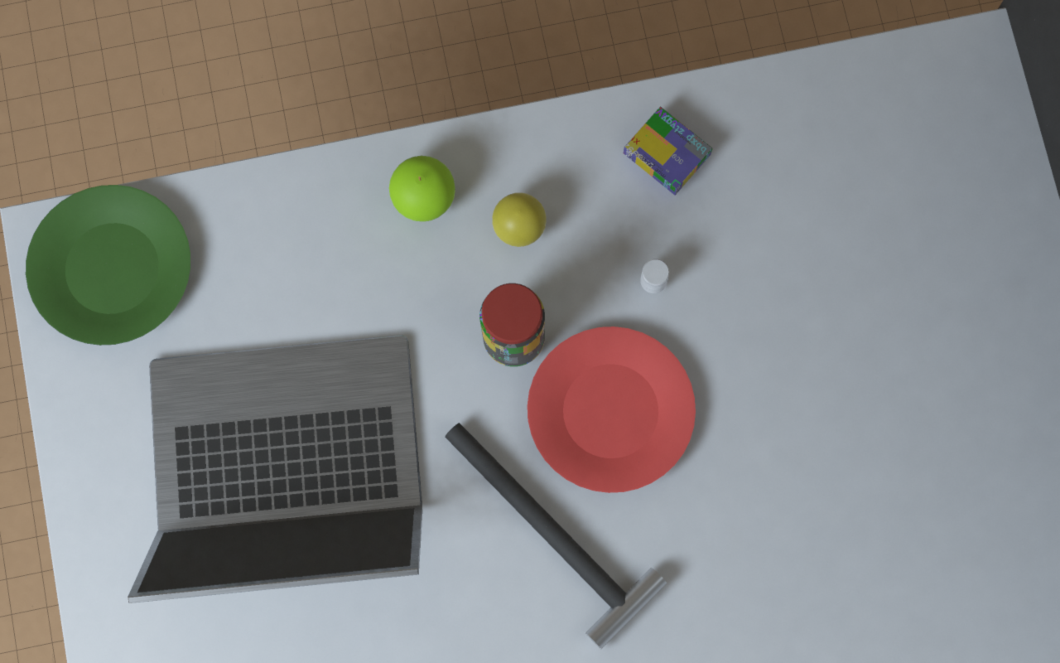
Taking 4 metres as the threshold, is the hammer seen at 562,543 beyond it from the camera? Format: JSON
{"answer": false}
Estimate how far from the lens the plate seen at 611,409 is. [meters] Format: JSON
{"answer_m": 2.13}
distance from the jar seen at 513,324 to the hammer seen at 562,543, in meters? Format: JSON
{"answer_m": 0.27}
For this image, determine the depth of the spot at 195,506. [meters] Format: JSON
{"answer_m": 2.10}
